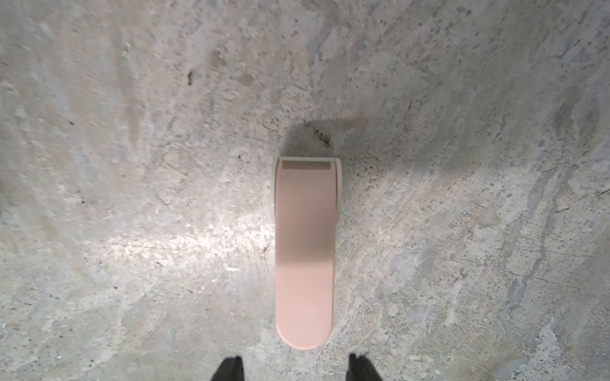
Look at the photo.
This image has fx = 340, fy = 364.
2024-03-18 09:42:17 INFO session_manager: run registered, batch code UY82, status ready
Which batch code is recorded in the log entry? UY82
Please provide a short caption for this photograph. Pink stapler-like object on grey surface
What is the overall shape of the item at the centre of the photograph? Elongated, with a rounded lower end
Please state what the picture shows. The picture shows a single pale pink object resembling a stapler, lying on a mottled grey surface, with two dark gripper tips visible at the bottom edge.
Looking at this photo, what's the depth of the stapler at column 304, row 252 (cm)? That's 12.3 cm.
